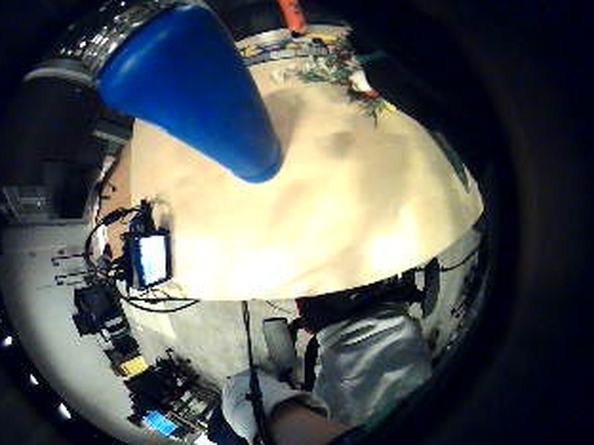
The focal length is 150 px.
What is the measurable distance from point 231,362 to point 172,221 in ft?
6.039

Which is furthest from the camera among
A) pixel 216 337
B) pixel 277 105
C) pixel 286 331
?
pixel 216 337

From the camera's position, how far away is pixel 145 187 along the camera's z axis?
12.89 inches

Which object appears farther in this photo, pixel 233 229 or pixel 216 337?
pixel 216 337

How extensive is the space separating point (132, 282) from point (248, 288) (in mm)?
302

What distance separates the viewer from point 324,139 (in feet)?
0.858

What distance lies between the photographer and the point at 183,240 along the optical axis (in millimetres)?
323

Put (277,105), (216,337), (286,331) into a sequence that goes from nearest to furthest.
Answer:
(277,105), (286,331), (216,337)

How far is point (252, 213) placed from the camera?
0.963 feet

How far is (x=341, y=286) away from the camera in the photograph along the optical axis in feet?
0.948

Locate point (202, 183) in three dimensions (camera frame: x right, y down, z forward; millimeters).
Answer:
(-219, -99, 301)

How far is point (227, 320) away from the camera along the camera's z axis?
1070 mm

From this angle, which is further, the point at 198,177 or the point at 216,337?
the point at 216,337

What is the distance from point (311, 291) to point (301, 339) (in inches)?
48.45

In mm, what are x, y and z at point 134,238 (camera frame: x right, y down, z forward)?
(-355, 34, 196)

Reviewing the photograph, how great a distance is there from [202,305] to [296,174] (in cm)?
145.2

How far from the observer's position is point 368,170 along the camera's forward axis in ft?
0.856

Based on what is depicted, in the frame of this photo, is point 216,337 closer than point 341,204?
No

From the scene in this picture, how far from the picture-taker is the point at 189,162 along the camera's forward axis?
0.299 meters

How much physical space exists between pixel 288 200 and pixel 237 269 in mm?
193

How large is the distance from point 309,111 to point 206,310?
158.7 cm

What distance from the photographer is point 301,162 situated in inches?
10.72

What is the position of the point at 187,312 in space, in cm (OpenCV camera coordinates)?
(-108.1, 97.9, 109.5)
